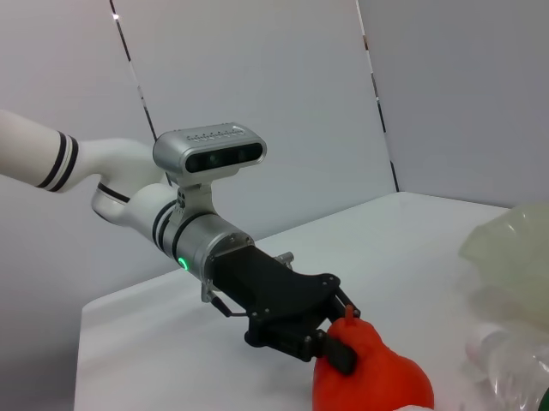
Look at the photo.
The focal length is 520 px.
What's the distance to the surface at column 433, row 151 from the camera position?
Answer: Approximately 86.3cm
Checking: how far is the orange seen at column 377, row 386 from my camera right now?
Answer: Approximately 32.6cm
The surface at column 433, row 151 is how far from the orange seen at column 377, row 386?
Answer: Approximately 60.5cm
